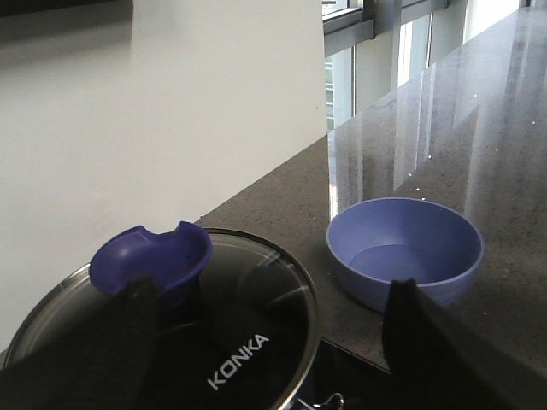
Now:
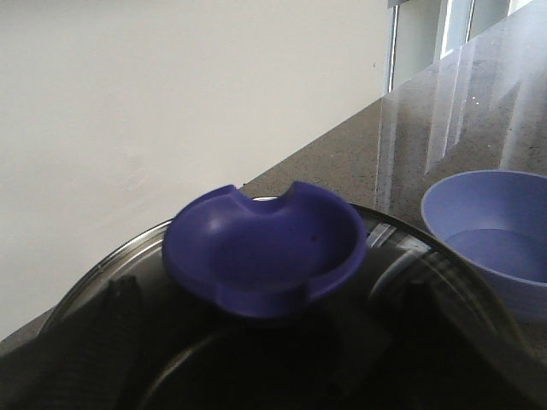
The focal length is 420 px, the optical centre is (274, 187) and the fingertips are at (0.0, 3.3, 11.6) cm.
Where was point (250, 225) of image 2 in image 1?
[150, 251]
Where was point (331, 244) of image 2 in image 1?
[193, 259]
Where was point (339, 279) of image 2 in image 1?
[183, 278]
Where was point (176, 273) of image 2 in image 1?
[97, 283]
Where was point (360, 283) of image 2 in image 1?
[227, 283]
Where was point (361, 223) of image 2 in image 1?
[210, 245]
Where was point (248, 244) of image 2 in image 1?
[146, 262]
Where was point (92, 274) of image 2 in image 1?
[56, 290]
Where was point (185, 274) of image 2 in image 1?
[102, 283]
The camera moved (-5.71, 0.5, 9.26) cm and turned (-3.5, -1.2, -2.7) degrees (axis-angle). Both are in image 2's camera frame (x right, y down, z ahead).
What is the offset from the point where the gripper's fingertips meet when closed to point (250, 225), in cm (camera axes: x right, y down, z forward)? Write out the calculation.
In image 1: (150, 251)
Lens distortion: small
With the camera's turn undone = (150, 251) rotated by (3.5, 1.2, 2.7) degrees = (158, 219)
Disparity in x = 158 - 250 = -92 px
Pixels from centre = 158 - 274 = -116 px
Depth = (focal length · move right - pixels from centre · move ahead) / disparity = (420 · (-5.71) - (-116) · 9.26) / (-92) = (-2398.2 - (-1074.16)) / (-92) = -1324.04 / (-92) = 14.4 cm
Right of the camera = (x - centre x) · depth / focal length = (250 - 274) · 14.4 / 420 = -0.8 cm
Down from the camera = (y - centre y) · depth / focal length = (225 - 187) · 14.4 / 420 = 1.3 cm
From the fingertips = (right, down, depth) - fingertips = (-0.8, 1.3, 14.4) - (0.0, 3.3, 11.6) = (-0.8, -2.0, 2.8) cm
Between the fingers? no
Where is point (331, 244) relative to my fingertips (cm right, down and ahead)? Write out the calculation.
In image 1: (193, 259)
Lens distortion: small
With the camera's turn undone = (193, 259) rotated by (3.5, 1.2, 2.7) degrees = (200, 229)
Disparity in x = 200 - 331 = -131 px
Pixels from centre = 200 - 274 = -74 px
Depth = (focal length · move right - pixels from centre · move ahead) / disparity = (420 · (-5.71) - (-74) · 9.26) / (-131) = (-2398.2 - (-685.24)) / (-131) = -1712.96 / (-131) = 13.1 cm
Right of the camera = (x - centre x) · depth / focal length = (331 - 274) · 13.1 / 420 = 1.8 cm
Down from the camera = (y - centre y) · depth / focal length = (244 - 187) · 13.1 / 420 = 1.8 cm
From the fingertips = (right, down, depth) - fingertips = (1.8, 1.8, 13.1) - (0.0, 3.3, 11.6) = (1.8, -1.5, 1.5) cm
Between the fingers? no
